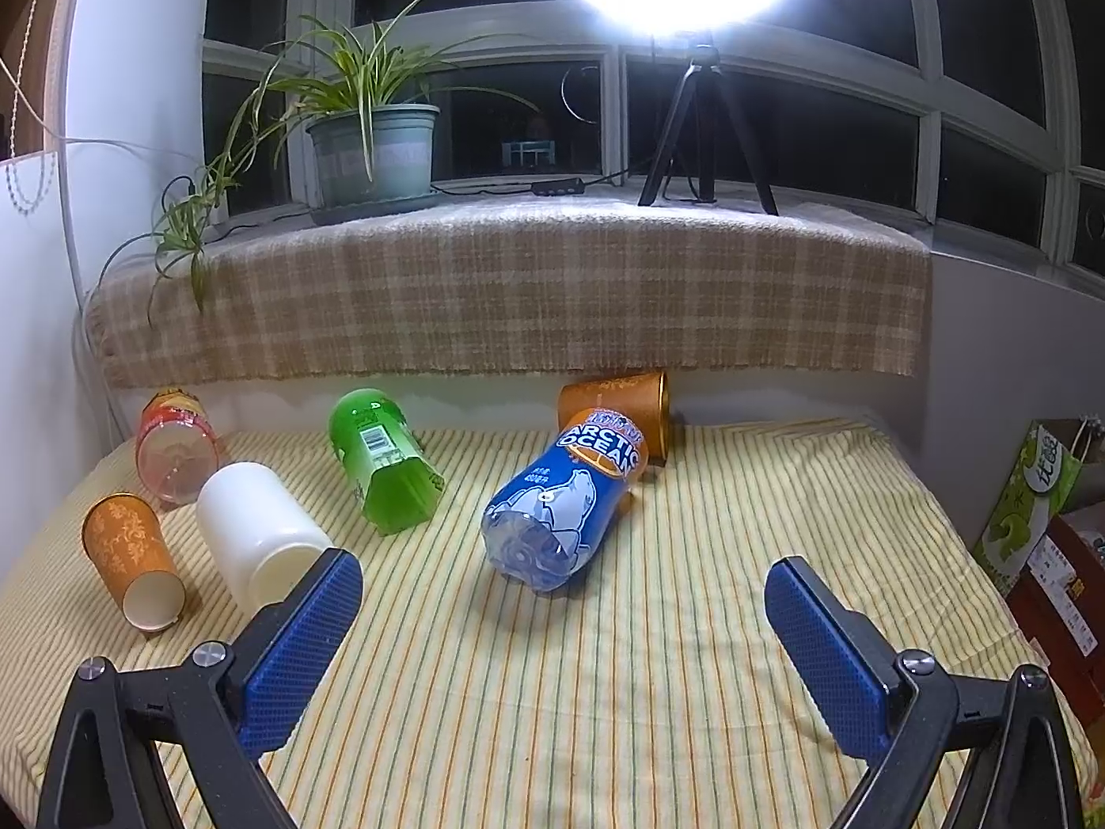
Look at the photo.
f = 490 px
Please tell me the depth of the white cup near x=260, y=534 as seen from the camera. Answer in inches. 8.3 in
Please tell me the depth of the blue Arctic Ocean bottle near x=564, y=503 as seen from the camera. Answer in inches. 10.0 in
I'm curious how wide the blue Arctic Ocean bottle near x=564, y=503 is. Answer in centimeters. 5.8 cm
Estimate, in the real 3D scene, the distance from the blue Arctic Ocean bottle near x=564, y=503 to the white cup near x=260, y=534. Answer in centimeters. 16.3 cm
